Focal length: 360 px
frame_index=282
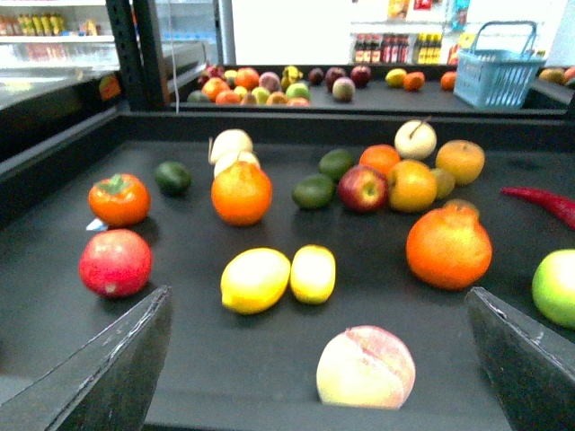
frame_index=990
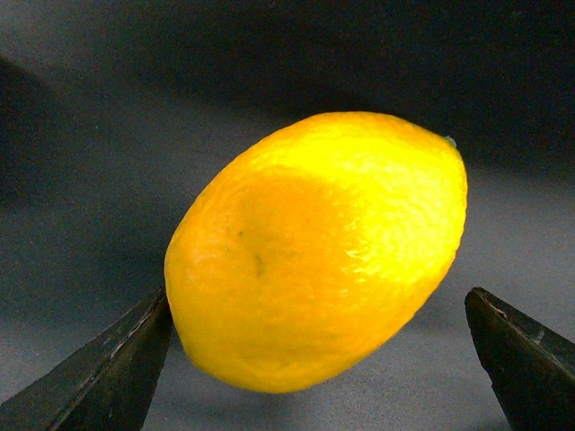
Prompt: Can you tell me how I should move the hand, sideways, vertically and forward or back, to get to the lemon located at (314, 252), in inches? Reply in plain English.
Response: The lemon located at (314, 252) is 0.1 inches left, 1.1 inches up and 0.7 inches back.

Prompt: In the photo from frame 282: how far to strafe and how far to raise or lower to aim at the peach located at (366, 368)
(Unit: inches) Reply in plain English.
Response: About 2.1 inches right and 6.8 inches down.

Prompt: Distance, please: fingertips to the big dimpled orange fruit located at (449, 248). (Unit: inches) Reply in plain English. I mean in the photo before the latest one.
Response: About 14.7 inches.

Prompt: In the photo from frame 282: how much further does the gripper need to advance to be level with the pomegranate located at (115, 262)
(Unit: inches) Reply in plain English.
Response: It's 10.1 inches.

